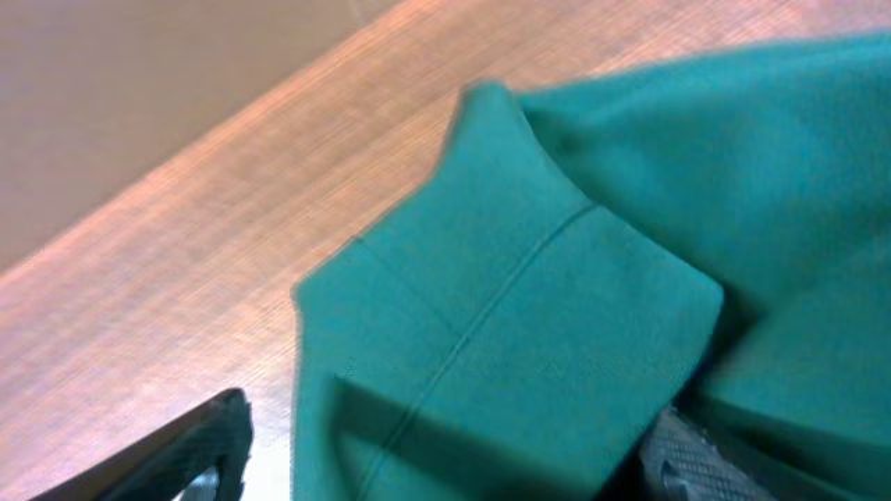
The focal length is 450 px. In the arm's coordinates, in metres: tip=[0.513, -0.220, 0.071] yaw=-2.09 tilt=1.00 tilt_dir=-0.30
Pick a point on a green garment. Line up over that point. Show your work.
Green garment: at (657, 194)
Spot straight below the gripper: (509, 447)
Offset right in the image ≈ 0.060 m
Offset up in the image ≈ 0.072 m
Image right, in the arm's axes = (cos(yaw), sin(yaw)) = (cos(-2.09), sin(-2.09)) = (-0.496, -0.868)
Image up, in the arm's axes = (-sin(yaw), cos(yaw)) = (0.868, -0.496)
Move = offset right × image right + offset up × image up = 0.060 × (-0.496, -0.868) + 0.072 × (0.868, -0.496) = (0.033, -0.088) m
Target = tip + move = (0.513, -0.220) + (0.033, -0.088) = (0.546, -0.308) m
Distance to move = √(0.033² + (-0.088)²) = 0.094 m
Lined up already (within 0.02 m)? 0.094 ≥ 0.02, so no
